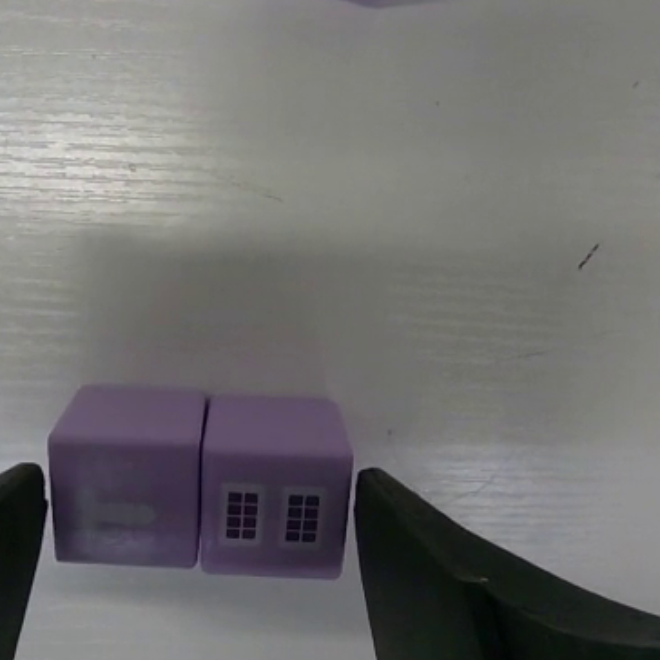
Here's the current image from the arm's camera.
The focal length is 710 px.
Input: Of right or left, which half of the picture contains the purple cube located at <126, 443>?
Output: left
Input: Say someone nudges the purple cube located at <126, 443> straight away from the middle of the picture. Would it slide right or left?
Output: left
